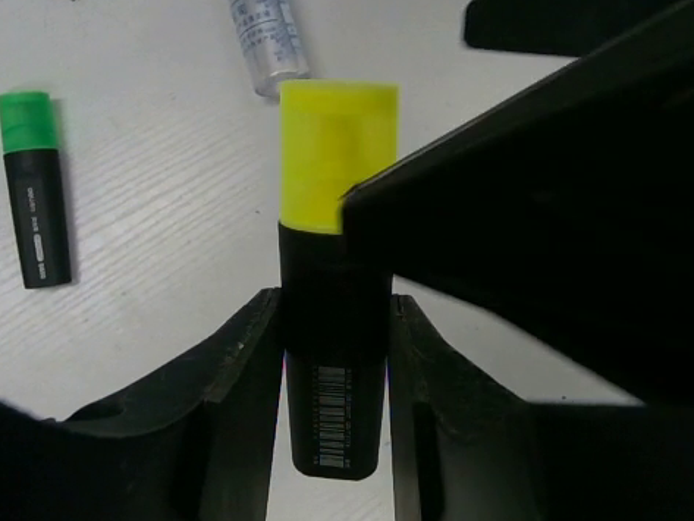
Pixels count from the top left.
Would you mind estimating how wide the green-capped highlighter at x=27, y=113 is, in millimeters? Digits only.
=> 26
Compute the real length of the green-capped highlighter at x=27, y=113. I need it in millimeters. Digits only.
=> 104
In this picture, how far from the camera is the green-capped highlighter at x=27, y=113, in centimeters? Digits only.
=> 30.1
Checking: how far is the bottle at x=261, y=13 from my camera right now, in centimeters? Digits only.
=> 30.1
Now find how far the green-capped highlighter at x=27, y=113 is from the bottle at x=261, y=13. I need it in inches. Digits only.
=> 5.3
